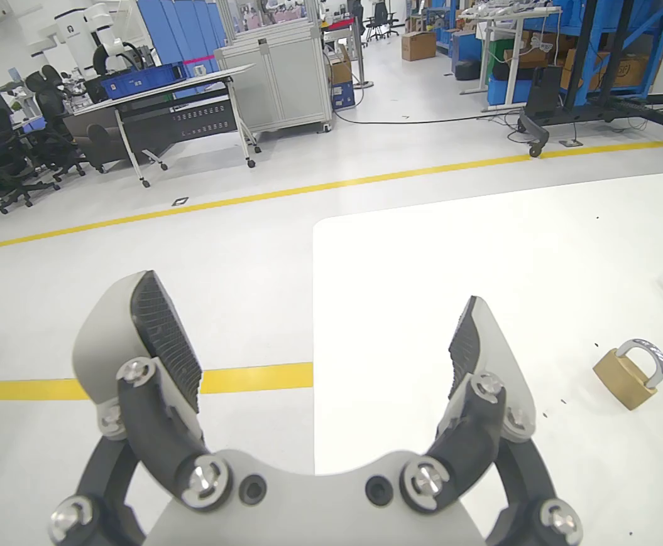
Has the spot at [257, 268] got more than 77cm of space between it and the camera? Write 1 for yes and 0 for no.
1

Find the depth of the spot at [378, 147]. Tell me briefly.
From the lens, the spot at [378, 147] is about 263cm away.

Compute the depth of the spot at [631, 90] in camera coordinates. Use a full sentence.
In camera coordinates, the spot at [631, 90] has a depth of 228cm.

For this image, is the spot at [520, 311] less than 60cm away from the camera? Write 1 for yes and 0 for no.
1

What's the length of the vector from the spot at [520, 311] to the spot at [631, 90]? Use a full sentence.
In the real scene, the spot at [520, 311] and the spot at [631, 90] are separated by 328cm, point to point.

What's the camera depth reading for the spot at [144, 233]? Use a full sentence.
In this image, the depth of the spot at [144, 233] is roughly 214cm.

